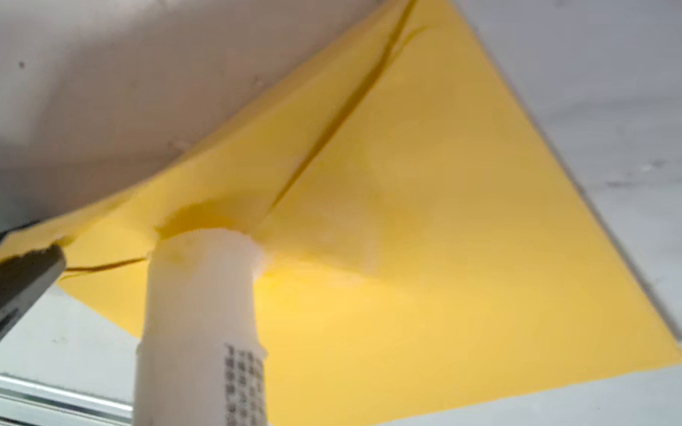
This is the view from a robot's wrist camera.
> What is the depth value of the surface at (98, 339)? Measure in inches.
5.6 in
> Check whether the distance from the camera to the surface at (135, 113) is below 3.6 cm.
nope
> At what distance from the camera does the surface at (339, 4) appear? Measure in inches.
3.1 in
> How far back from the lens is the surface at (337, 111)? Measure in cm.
9.0 cm
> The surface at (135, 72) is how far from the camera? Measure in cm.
8.2 cm
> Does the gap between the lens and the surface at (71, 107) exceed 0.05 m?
yep
